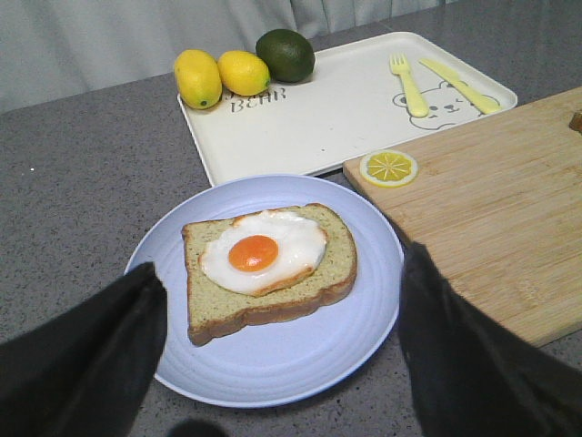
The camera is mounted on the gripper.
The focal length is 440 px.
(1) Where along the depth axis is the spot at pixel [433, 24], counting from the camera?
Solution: 752 millimeters
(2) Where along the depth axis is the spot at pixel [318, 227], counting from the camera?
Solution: 381 millimeters
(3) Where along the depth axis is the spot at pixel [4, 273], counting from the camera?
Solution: 422 millimeters
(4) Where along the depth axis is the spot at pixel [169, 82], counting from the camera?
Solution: 685 millimeters
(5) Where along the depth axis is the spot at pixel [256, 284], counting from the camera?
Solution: 343 millimeters
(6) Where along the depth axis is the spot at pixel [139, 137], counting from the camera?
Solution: 578 millimeters
